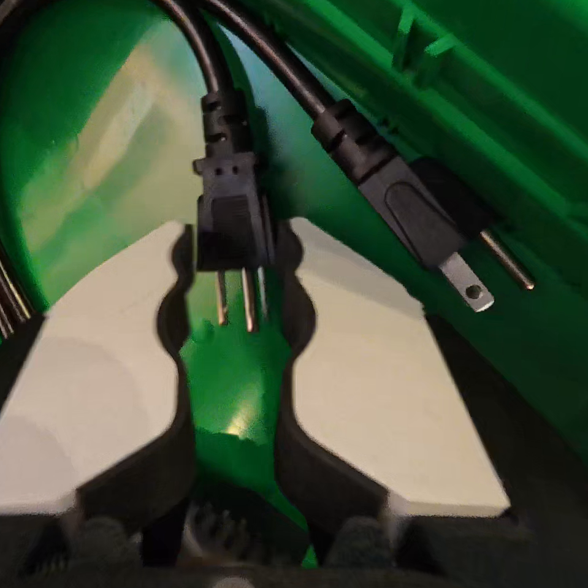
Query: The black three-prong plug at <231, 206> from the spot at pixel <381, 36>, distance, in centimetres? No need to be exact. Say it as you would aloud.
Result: Six centimetres
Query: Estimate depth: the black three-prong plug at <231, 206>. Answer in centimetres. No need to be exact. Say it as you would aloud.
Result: Fourteen centimetres
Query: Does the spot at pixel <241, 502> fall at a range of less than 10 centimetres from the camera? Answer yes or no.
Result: No
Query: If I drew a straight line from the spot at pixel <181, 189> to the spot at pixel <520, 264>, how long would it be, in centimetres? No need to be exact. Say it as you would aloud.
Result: Eleven centimetres
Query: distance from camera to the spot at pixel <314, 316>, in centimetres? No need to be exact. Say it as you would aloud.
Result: Nine centimetres
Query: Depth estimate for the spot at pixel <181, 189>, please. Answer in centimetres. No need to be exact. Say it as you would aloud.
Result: Seventeen centimetres
